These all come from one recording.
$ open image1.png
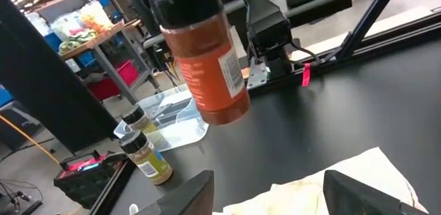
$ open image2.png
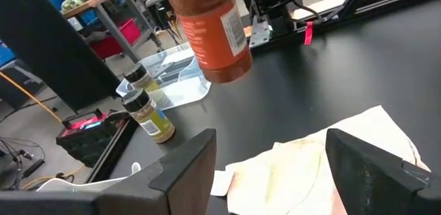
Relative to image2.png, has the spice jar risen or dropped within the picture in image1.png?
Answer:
dropped
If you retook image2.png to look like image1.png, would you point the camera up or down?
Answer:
up
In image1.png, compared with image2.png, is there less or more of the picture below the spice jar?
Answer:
less
